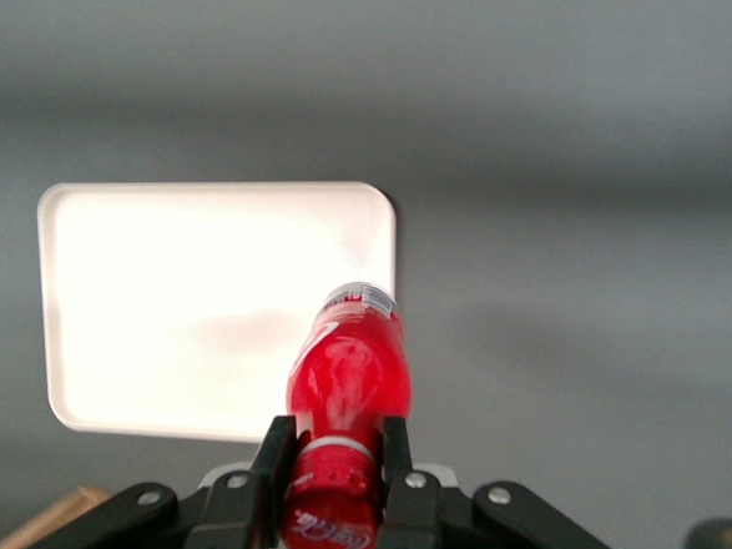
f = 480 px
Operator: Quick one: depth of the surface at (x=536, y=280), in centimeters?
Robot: 45.9 cm
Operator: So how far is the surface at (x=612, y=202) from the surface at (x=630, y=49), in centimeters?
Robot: 14.0 cm
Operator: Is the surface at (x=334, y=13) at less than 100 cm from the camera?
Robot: Yes
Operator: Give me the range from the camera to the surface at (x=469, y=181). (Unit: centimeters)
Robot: 45.8 cm
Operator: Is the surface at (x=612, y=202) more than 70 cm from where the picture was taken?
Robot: No
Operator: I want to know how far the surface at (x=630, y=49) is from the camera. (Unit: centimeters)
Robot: 43.9 cm
